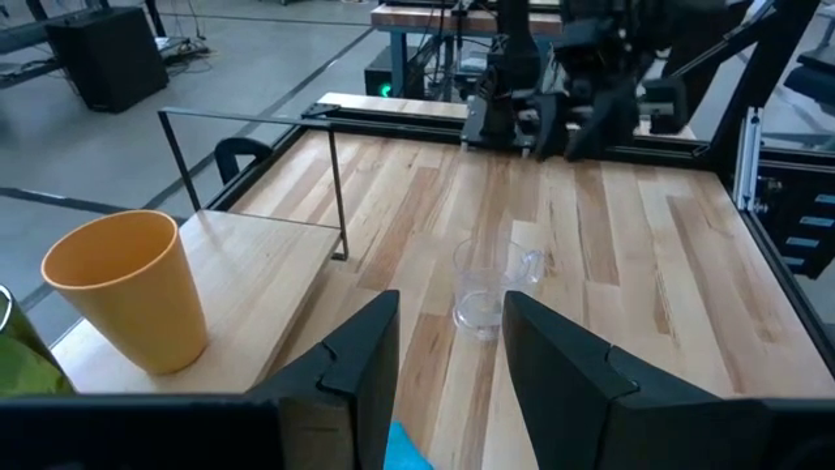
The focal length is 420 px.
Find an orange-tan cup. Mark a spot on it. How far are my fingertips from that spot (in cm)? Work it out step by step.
Where the fingertips would meet: at (459, 312), depth ≈ 11.0 cm
Orange-tan cup: at (114, 266), depth ≈ 33.3 cm
Forward = object depth - fingertip depth = 33.3 - 11.0 = 22.3 cm
Right of the fingertips ≈ -25.4 cm
Down from the fingertips ≈ 0.4 cm
Distance = sqrt(forward^2 + right^2 + down^2) = sqrt(22.3^2 + (-25.4)^2 + 0.4^2) = 33.8 cm
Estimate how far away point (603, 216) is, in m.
0.618
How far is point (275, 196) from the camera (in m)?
0.656
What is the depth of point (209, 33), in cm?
458.0
